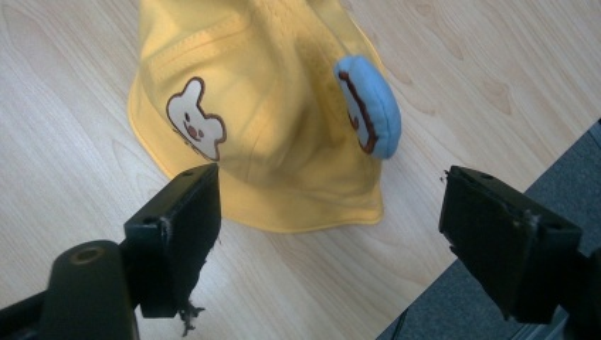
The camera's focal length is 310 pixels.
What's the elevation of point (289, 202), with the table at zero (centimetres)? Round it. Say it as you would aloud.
Two centimetres.
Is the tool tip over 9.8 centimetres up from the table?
Yes.
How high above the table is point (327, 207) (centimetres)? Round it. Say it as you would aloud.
Two centimetres.
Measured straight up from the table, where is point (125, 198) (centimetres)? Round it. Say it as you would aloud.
Zero centimetres.
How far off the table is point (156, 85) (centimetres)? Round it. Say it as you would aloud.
Seven centimetres.
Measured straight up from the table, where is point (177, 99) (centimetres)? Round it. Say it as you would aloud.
Eight centimetres.
